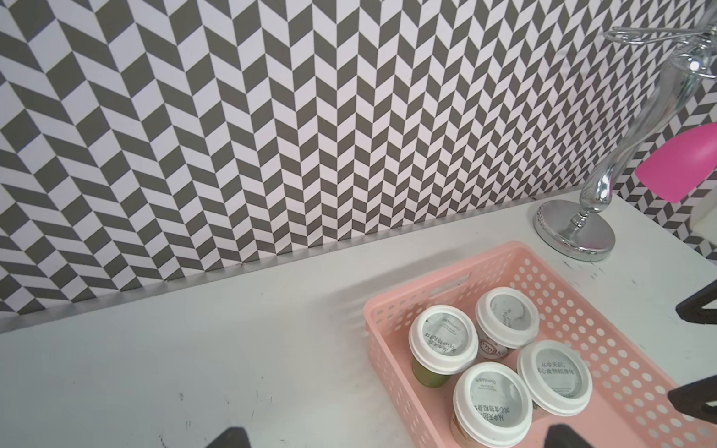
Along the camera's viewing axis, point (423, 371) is 33 centimetres out.
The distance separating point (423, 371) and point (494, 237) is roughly 32 centimetres.
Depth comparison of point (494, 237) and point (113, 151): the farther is point (494, 237).
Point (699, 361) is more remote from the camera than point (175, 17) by 10 centimetres.
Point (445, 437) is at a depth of 30 centimetres.
